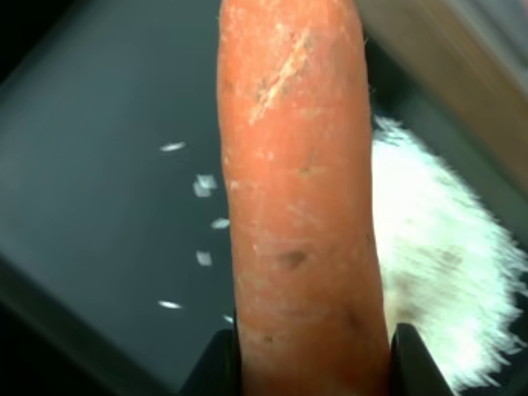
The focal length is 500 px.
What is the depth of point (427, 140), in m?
0.20
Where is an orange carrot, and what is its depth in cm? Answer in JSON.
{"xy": [294, 117], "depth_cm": 7.4}
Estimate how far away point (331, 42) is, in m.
0.07
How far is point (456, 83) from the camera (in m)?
0.20
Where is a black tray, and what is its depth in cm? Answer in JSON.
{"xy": [17, 218], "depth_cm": 19.9}
